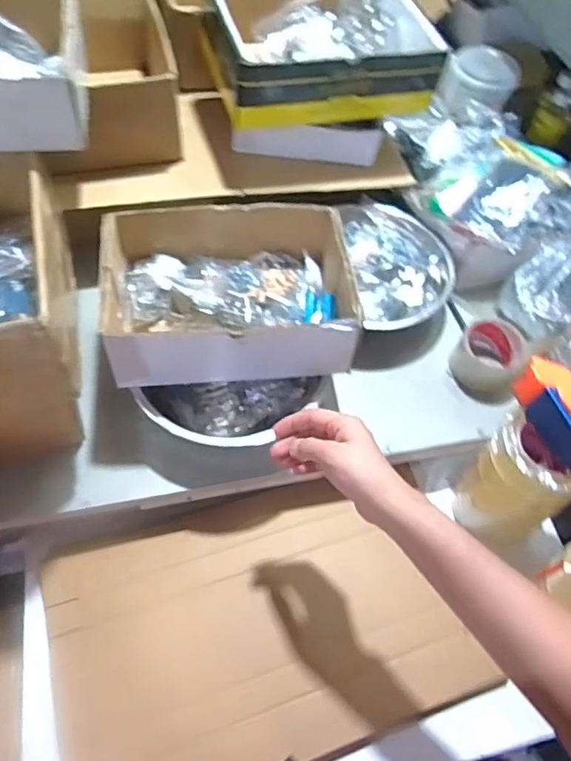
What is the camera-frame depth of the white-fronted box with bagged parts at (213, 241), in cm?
70.4
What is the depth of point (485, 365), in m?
0.788
